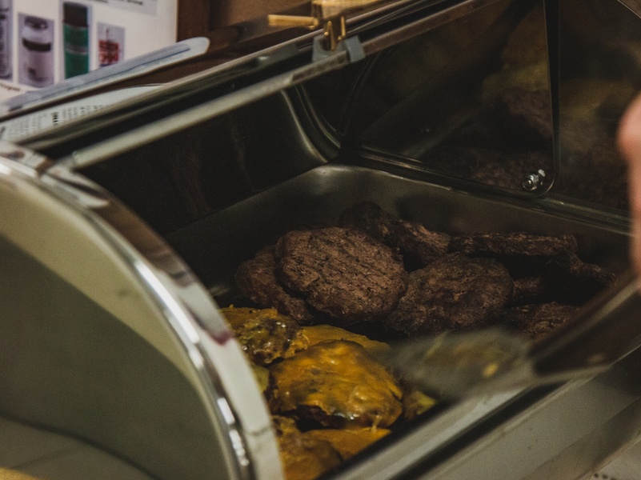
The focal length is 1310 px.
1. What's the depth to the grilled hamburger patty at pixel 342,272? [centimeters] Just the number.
98.7
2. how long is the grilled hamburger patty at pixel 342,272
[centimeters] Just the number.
10.0
